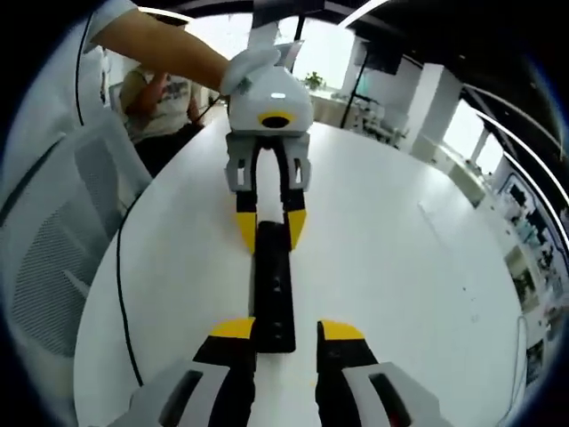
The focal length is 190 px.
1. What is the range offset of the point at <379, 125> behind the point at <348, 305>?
Around 214.4 centimeters
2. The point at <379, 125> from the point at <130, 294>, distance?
Around 319.4 centimeters
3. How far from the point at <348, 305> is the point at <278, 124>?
Around 19.7 centimeters
